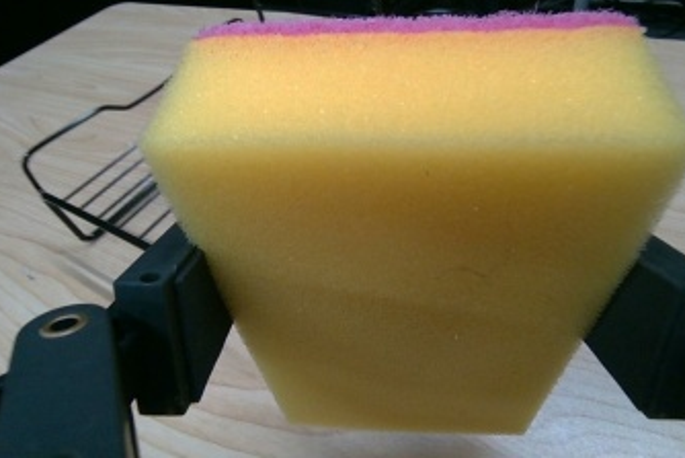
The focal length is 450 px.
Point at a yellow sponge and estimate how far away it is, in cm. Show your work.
Location: (421, 220)
Edges: (181, 223), (653, 223)
Size in the image = 653 - 181 = 472 px
Physical size ≈ 5.8 cm
Distance = focal length * physical size / size in the image = 450 * 5.8 / 472 = 5.5 cm
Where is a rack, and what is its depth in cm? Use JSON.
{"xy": [97, 198], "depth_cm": 30.7}
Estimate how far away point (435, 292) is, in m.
0.064
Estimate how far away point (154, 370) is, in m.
0.066
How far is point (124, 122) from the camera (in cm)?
37.4
